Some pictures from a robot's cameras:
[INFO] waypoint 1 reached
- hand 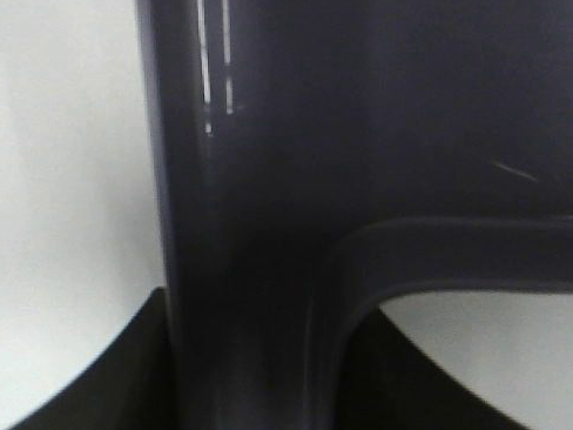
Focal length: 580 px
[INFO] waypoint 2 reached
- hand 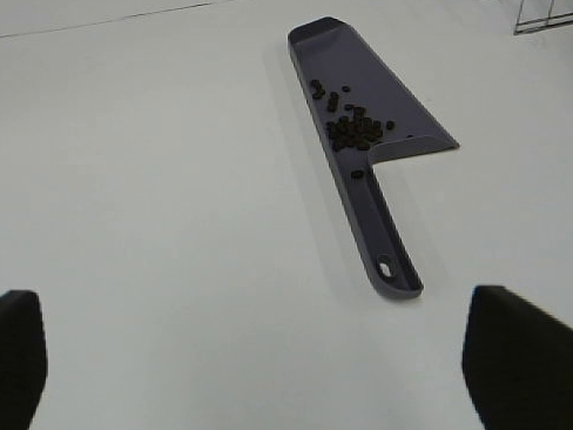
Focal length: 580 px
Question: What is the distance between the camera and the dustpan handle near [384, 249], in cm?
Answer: 44.9 cm

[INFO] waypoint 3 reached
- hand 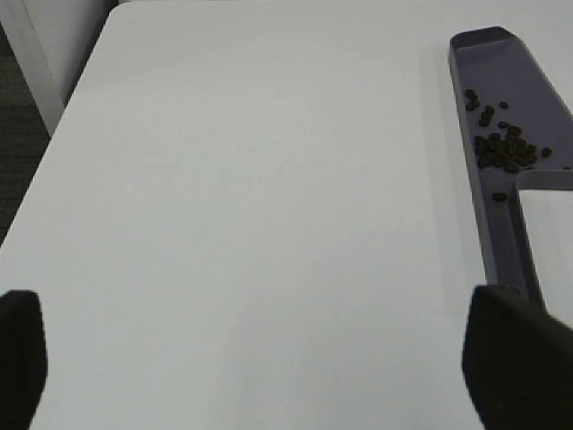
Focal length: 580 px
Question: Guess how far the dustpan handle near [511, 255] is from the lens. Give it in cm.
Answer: 44.2 cm

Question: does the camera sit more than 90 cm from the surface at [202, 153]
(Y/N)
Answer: N

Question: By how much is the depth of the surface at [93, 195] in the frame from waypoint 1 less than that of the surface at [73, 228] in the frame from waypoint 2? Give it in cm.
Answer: 35.7 cm

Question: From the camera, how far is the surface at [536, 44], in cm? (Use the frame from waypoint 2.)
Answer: 61.4 cm

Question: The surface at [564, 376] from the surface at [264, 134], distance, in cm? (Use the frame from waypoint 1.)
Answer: 7.7 cm

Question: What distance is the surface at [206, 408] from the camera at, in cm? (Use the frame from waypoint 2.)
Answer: 37.5 cm

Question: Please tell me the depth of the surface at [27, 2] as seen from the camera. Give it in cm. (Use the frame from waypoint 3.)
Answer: 52.3 cm

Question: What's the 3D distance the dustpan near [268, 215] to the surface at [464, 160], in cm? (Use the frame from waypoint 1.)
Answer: 3.7 cm

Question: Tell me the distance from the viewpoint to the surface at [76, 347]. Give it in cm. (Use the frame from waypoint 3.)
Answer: 40.2 cm

